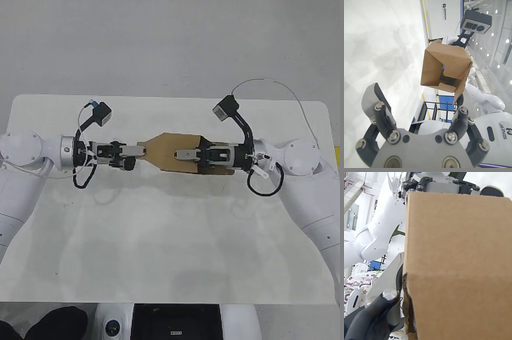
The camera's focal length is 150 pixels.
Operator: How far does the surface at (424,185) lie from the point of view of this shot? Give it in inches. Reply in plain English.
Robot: The depth of the surface at (424,185) is 8.1 inches.
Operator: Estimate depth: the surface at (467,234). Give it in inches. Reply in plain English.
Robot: In this image, the depth of the surface at (467,234) is roughly 3.3 inches.
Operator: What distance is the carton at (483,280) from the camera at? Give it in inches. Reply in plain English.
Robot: The estimated depth of the carton at (483,280) from the camera is 2.5 inches.
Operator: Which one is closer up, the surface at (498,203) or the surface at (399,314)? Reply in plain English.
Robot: Between the surface at (498,203) and the surface at (399,314), the lens is nearest to the surface at (399,314).
